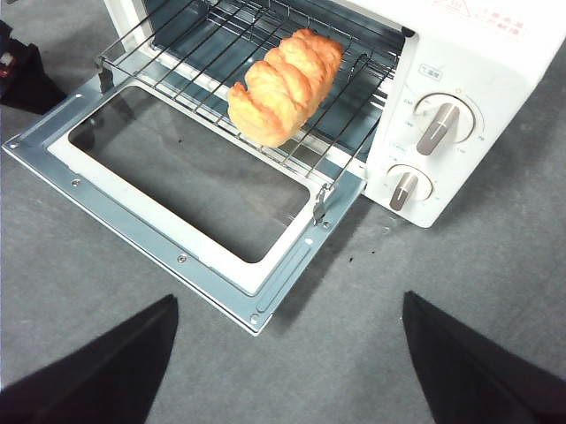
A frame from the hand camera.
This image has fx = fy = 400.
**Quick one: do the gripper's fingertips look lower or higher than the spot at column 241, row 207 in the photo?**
Lower.

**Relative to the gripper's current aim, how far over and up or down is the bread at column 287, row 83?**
Left: 0.2 centimetres; up: 5.3 centimetres.

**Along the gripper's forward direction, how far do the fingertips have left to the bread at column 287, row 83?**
Roughly 21.6 centimetres.

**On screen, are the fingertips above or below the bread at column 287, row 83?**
Below.

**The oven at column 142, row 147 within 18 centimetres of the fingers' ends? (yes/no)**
No.

